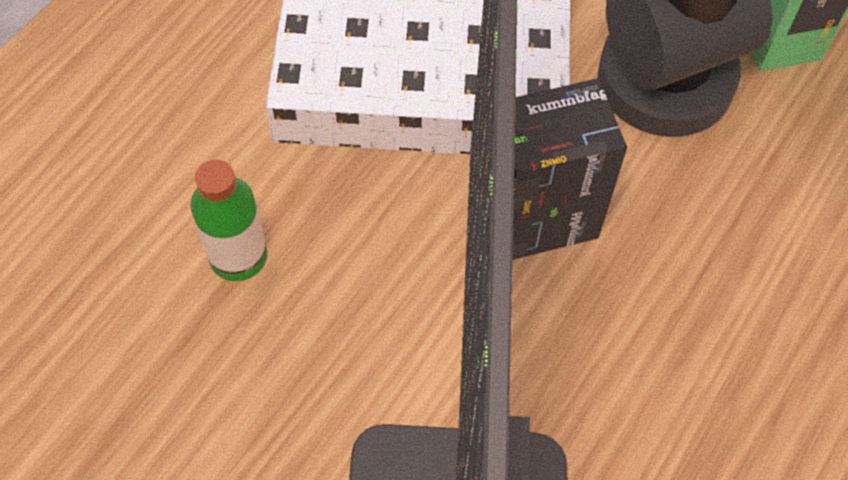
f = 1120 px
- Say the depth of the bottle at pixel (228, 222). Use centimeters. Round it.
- 88 centimetres.
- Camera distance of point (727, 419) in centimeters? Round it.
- 91 centimetres.
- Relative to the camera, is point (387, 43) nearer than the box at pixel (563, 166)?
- No.
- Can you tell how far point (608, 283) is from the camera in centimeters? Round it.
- 96 centimetres.
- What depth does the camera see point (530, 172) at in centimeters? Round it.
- 84 centimetres.
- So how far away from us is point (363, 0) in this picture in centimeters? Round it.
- 103 centimetres.
